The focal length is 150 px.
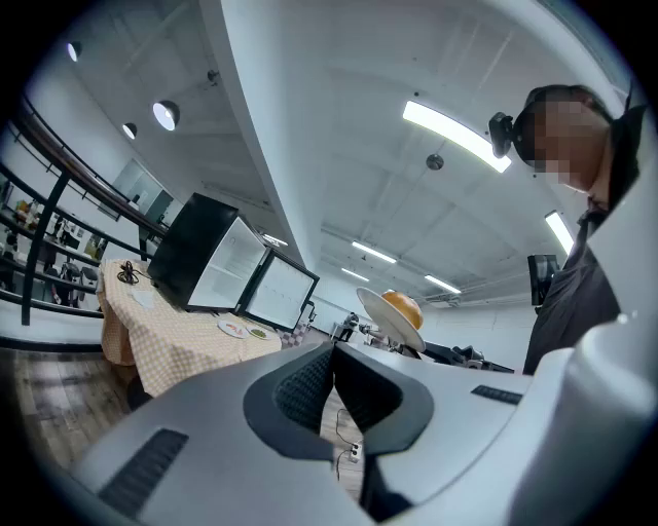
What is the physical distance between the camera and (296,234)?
3216 millimetres

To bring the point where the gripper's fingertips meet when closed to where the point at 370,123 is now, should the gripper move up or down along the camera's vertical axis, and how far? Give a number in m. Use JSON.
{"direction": "up", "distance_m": 2.087}

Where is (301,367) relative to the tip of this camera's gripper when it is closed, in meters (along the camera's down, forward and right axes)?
(0.001, -0.038, -0.023)

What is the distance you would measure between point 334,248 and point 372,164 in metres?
3.30

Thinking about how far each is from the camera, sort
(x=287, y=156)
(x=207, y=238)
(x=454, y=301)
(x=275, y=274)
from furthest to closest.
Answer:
(x=454, y=301) > (x=287, y=156) > (x=275, y=274) > (x=207, y=238)

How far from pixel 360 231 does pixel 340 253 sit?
4.851 feet

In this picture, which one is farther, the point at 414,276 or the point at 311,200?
the point at 414,276

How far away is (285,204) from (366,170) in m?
1.61

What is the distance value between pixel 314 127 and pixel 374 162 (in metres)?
1.16

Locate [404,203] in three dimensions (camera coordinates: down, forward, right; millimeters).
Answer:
(-1221, 2846, 1498)

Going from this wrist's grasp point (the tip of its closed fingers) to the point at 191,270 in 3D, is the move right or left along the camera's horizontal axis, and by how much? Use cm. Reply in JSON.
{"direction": "left", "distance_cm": 52.0}

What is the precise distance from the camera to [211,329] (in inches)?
18.46

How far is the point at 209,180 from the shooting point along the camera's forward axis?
3.81 m

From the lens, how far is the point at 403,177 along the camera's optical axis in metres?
2.35

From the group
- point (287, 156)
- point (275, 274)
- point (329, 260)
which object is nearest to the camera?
point (275, 274)

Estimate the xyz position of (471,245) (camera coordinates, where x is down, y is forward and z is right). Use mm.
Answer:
(-437, 2807, 3212)

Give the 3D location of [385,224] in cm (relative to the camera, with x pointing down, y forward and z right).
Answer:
(-97.5, 362.2, 133.9)

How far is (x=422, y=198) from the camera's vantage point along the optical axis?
8.359 ft

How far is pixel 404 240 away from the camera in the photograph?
3.81m

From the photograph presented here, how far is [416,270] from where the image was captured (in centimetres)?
449.0

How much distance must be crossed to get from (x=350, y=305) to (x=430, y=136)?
5.37 m

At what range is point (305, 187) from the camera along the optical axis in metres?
2.55

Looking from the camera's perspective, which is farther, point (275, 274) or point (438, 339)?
point (438, 339)

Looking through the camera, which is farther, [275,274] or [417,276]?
[417,276]

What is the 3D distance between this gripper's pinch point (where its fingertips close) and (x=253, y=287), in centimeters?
83.1

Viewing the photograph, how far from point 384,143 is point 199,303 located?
9.261 feet

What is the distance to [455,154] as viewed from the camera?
1.56m
